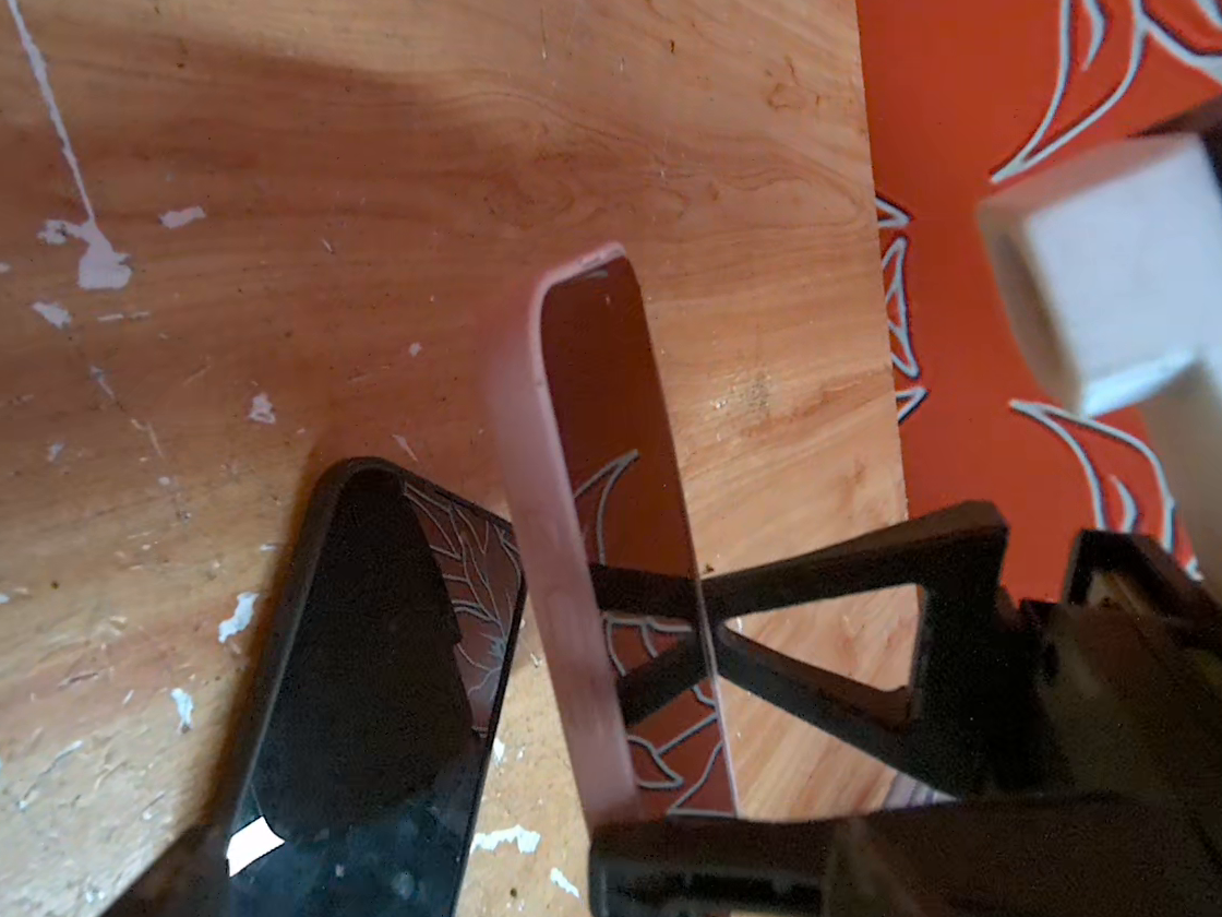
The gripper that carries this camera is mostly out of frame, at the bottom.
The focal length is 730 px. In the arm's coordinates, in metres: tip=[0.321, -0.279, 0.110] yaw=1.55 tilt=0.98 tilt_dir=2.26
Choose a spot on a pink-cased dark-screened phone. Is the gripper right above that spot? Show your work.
Pink-cased dark-screened phone: pixel (667, 769)
Where the gripper would land: (177, 733)
Error right in the picture ≈ 0.065 m
Error up in the picture ≈ -0.007 m
Picture right, in the arm's axes = (cos(yaw), sin(yaw)) = (cos(1.55), sin(1.55)) = (0.021, 1.000)
Picture up, in the arm's axes = (-sin(yaw), cos(yaw)) = (-1.000, 0.021)
Move = error right × picture right + error up × picture up = 0.065 × (0.021, 1.000) + (-0.007) × (-1.000, 0.021) = (0.008, 0.065) m
Goal = tip + move = (0.321, -0.279) + (0.008, 0.065) = (0.329, -0.214) m
Distance to move = √(0.008² + 0.065²) = 0.065 m
Lined up (within 0.02 m)? 0.065 ≥ 0.02, so no
